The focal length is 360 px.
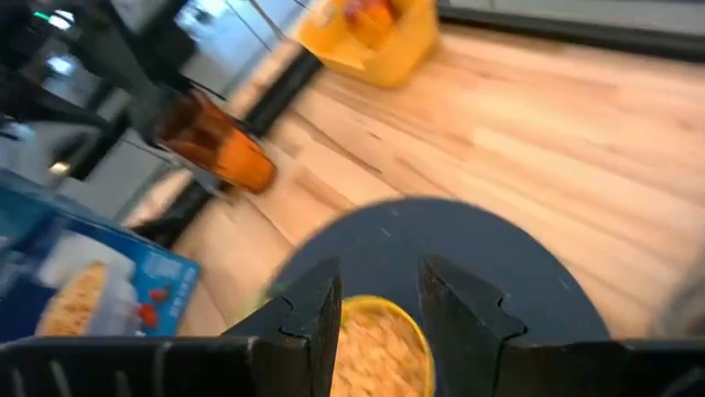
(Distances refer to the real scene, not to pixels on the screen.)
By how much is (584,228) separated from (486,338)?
309 millimetres

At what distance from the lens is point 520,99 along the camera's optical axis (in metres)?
0.41

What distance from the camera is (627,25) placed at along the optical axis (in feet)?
1.21

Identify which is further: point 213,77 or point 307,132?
point 213,77

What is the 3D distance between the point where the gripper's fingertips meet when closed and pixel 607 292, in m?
0.27

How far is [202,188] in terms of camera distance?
0.61 m

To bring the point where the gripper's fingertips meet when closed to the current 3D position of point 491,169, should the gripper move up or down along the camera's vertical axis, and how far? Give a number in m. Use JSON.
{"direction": "up", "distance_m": 0.052}

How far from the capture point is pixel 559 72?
1.313 feet

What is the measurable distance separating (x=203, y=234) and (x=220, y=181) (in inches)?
3.57

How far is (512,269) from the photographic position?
32.6cm

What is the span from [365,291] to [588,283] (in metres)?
0.21

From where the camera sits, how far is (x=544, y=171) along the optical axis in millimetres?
357

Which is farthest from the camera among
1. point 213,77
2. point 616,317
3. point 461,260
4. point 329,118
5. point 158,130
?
point 213,77

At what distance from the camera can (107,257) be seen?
0.43 m

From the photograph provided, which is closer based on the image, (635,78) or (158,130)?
(635,78)

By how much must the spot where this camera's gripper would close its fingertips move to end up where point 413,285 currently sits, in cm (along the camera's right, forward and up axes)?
(5.5, 25.7, -6.8)

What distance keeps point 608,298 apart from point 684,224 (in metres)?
0.08

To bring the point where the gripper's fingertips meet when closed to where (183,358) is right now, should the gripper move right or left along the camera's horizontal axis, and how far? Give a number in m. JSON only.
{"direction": "left", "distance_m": 0.027}

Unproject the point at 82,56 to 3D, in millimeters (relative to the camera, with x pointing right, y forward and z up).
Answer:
(-272, 359, 146)

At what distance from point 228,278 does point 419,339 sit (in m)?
0.31

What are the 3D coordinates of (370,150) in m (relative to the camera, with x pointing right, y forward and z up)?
(0.029, 0.485, 0.067)

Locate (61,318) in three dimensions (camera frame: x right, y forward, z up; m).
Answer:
(-0.326, 0.399, -0.133)

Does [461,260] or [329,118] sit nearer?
[461,260]

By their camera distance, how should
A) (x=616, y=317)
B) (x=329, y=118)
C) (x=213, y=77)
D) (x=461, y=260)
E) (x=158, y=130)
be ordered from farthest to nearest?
(x=213, y=77) → (x=329, y=118) → (x=158, y=130) → (x=461, y=260) → (x=616, y=317)

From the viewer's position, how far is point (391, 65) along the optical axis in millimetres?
480

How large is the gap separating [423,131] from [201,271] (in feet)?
1.25

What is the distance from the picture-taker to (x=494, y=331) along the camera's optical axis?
6.5 centimetres
